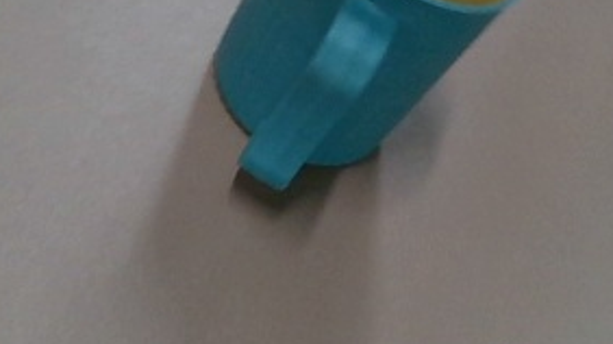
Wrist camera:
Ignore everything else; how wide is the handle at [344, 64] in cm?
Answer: 1.7
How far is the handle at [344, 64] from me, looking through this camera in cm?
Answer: 24.3
